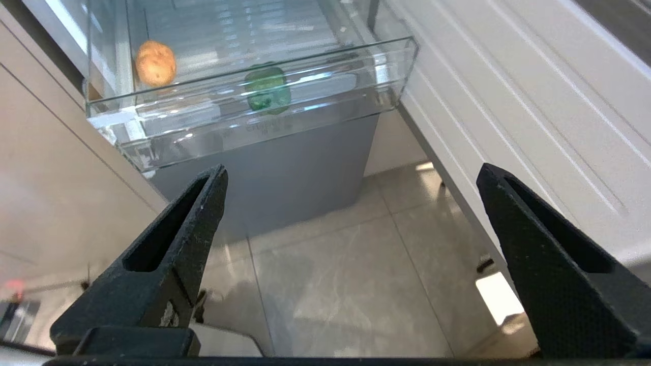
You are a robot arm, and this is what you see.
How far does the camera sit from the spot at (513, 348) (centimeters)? I'd estimate 107 centimeters.
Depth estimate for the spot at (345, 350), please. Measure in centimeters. 117 centimeters or so.
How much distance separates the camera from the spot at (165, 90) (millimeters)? Roughly 436 millimeters from the viewpoint.
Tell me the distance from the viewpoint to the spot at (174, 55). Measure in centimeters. I'd say 66 centimeters.
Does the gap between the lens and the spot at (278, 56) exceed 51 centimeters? yep
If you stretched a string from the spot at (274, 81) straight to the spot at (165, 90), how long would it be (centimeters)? It comes to 16 centimeters.
